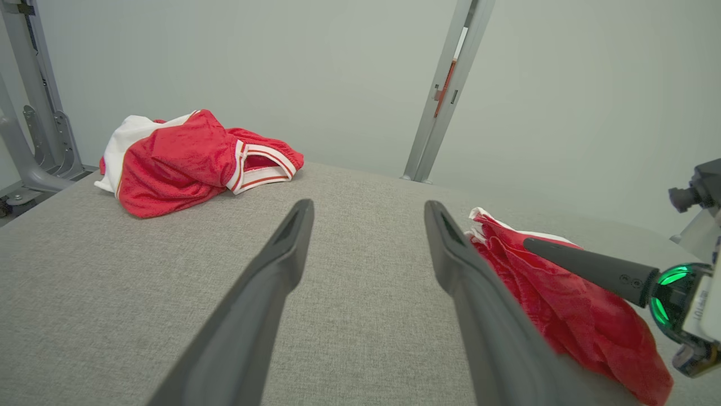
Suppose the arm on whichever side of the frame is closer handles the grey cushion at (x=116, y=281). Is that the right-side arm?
no
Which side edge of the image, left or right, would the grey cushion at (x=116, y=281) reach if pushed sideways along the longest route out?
right
